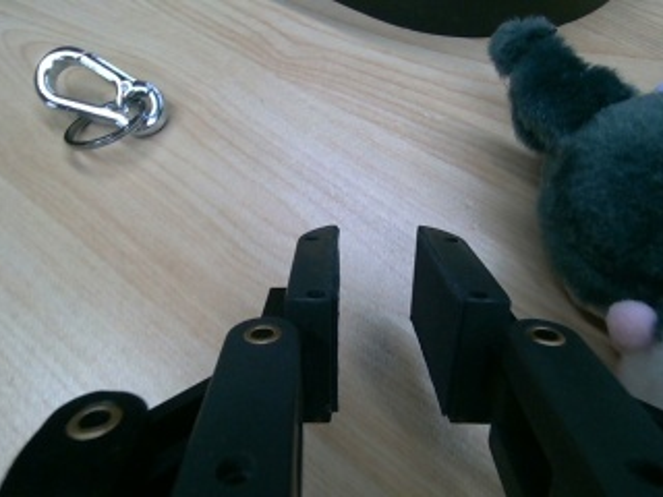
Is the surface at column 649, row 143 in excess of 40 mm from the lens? Yes.
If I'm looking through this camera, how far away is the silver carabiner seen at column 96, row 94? 172 mm, roughly.
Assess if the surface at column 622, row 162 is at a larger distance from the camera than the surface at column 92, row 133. No.
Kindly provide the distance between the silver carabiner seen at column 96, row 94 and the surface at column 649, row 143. Around 180 mm.
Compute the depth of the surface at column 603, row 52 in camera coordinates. About 165 mm from the camera.
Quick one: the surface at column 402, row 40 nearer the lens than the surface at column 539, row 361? No.
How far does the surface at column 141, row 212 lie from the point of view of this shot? Roughly 146 mm from the viewpoint.
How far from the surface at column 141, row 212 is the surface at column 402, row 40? Estimated: 117 mm.
